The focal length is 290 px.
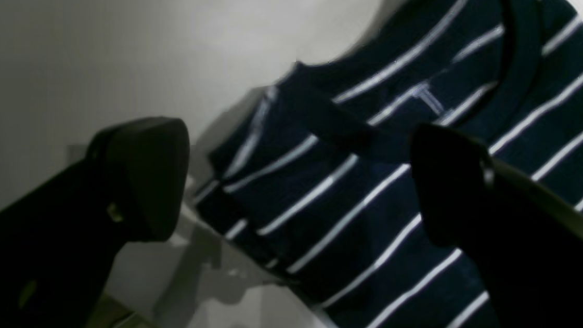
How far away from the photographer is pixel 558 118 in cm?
18.6

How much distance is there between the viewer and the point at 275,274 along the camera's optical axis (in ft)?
0.603

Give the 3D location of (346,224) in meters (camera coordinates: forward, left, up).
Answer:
(0.172, -0.033, -0.037)

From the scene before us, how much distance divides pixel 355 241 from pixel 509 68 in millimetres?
149

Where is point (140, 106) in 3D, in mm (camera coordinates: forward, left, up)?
(167, 87, 33)

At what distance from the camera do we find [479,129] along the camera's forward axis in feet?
0.590

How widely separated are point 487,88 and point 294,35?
129 mm

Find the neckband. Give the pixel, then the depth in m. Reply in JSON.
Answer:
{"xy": [515, 46], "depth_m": 0.178}

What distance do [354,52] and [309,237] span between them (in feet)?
0.386

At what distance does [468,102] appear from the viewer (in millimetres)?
181

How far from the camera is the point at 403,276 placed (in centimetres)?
17.8

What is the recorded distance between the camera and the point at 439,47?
174 millimetres

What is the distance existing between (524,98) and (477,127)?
41 mm

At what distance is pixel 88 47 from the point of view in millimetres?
161

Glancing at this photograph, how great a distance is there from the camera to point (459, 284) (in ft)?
0.597
